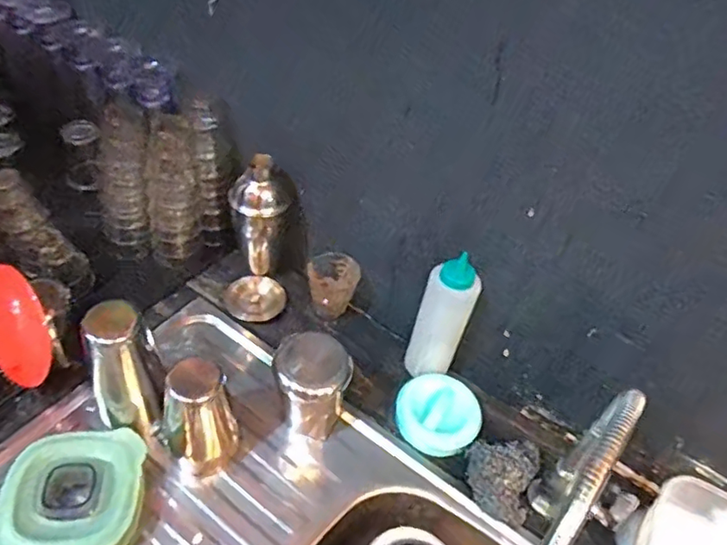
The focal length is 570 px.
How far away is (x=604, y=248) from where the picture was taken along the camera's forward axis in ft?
1.927

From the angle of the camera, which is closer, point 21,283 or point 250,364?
point 21,283

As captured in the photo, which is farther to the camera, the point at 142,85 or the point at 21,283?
the point at 142,85

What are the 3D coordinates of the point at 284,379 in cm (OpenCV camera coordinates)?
(-9.0, 12.2, 64.4)

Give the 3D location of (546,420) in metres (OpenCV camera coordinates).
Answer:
(0.234, 0.191, 0.749)

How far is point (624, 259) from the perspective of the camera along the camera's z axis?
58.3 centimetres

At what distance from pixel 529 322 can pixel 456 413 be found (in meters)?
0.142

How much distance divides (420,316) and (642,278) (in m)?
0.257

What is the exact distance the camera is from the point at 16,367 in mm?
648

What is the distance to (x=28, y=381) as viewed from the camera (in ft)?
2.149

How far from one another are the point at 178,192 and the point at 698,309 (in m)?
0.621

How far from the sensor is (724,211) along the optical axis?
523 millimetres

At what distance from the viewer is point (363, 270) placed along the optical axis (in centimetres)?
83.0

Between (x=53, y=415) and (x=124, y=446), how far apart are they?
124mm

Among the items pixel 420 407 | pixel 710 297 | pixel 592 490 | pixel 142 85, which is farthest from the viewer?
pixel 142 85

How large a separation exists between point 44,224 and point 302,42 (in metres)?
0.419

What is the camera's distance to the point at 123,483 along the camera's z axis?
1.942ft

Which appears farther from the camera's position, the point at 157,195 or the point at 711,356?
the point at 157,195

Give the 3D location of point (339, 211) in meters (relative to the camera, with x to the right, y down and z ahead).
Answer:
(-0.035, -0.087, 0.827)

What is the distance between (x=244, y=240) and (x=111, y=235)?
199 millimetres

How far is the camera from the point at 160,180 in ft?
2.483

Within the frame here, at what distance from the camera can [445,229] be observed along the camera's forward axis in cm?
70.0

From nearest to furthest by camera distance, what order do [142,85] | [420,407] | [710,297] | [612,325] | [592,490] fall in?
[592,490] < [710,297] < [612,325] < [420,407] < [142,85]
